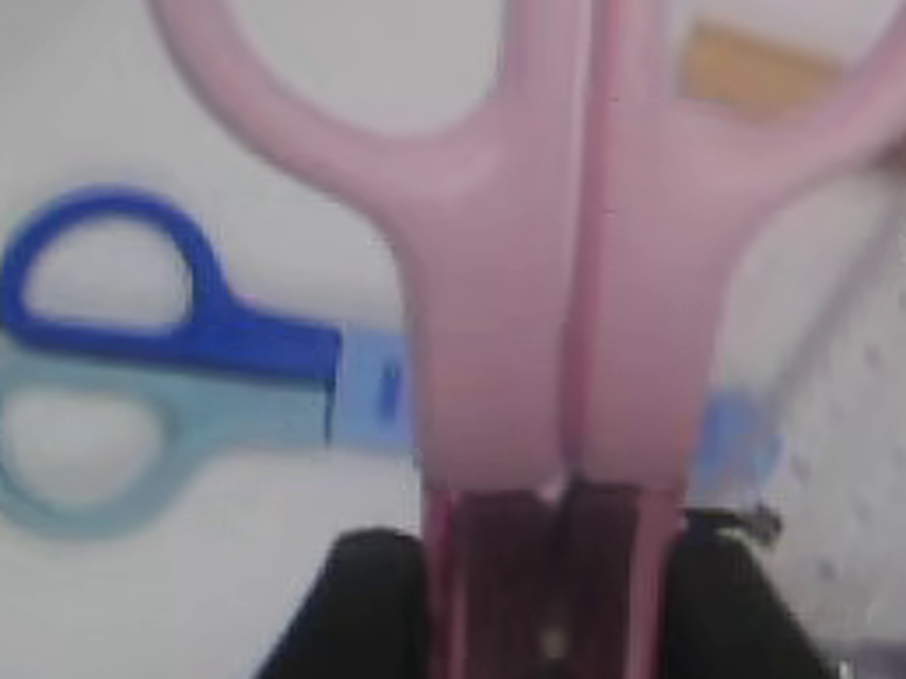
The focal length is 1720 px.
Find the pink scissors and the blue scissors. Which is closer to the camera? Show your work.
Pink scissors: at (589, 204), depth: about 10.8 cm
Blue scissors: at (239, 372), depth: about 25.7 cm
Comparison: 10.8 < 25.7
Closer: pink scissors
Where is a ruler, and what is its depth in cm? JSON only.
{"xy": [893, 390], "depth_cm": 26.4}
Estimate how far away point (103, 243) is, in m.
0.267
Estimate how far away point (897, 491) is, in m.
0.259
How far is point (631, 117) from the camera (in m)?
0.106
